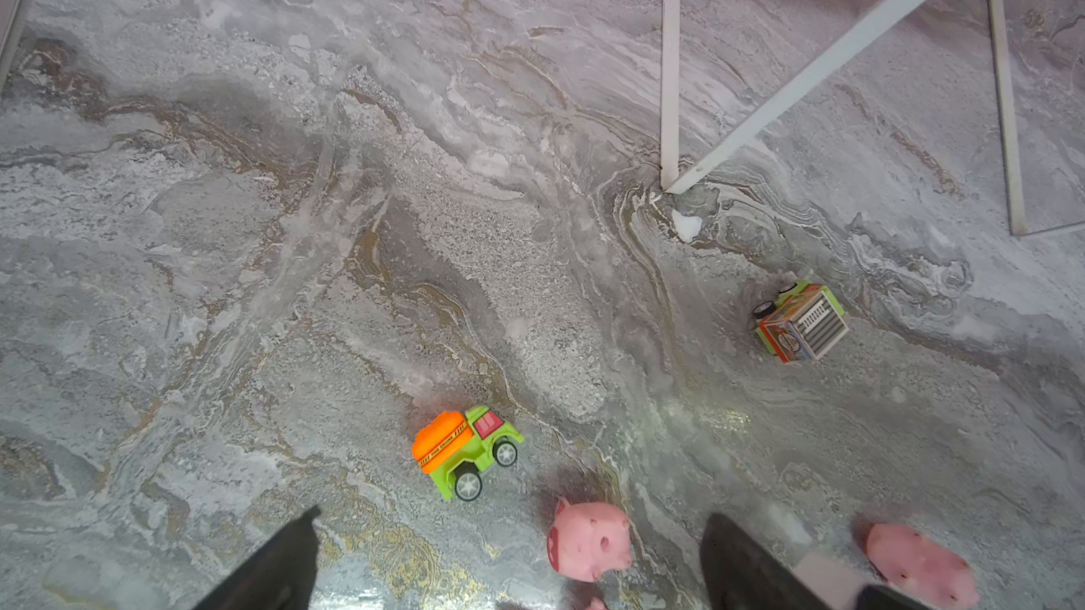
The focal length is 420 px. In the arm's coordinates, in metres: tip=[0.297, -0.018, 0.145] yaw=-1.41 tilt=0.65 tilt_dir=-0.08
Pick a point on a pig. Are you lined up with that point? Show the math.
Pig: pixel (925, 568)
Where the gripper would land if it went straight down: (468, 450)
Error right in the picture ≈ 0.255 m
Error up in the picture ≈ -0.067 m
Picture right, in the arm's axes = (cos(yaw), sin(yaw)) = (cos(-1.41), sin(-1.41)) = (0.160, -0.987)
Picture up, in the arm's axes = (-sin(yaw), cos(yaw)) = (0.987, 0.160)
Move = error right * picture right + error up * picture up = 0.255 * (0.160, -0.987) + (-0.067) * (0.987, 0.160) = (-0.025, -0.262) m
New position = tip + move = (0.297, -0.018) + (-0.025, -0.262) = (0.272, -0.280) m
Distance to move = sqrt((-0.025)^2 + (-0.262)^2) = 0.263 m
Lined up (within 0.02 m)? 0.263 >= 0.02, so no
